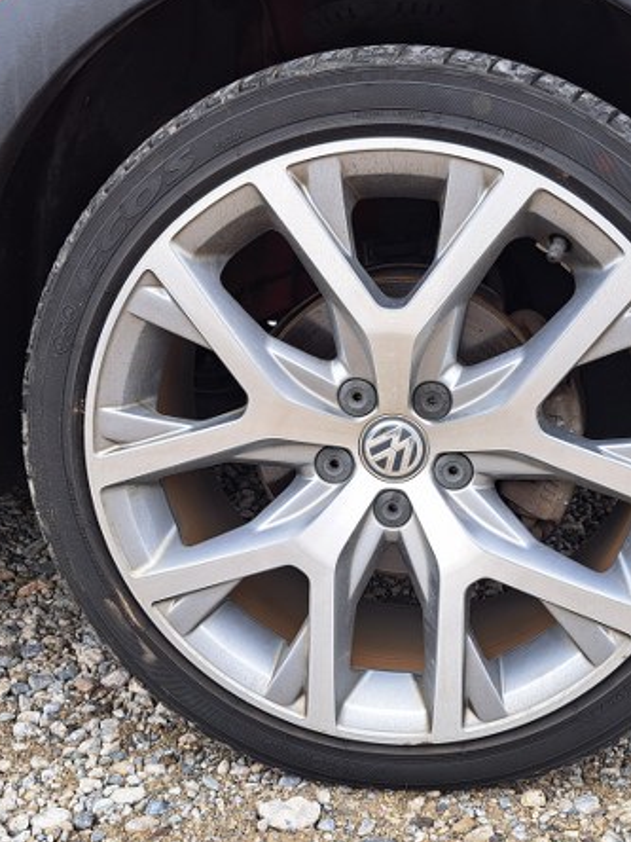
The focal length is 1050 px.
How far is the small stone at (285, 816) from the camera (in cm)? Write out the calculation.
Edge pixels: (259, 819), (321, 809)
True size ≈ 4.9 cm
Size in the image = √((321 - 259)² + (819 - 809)²) = 63 px
Depth = focal length × true size / size in the image = 1050 × 4.9 / 63 = 81.7 cm
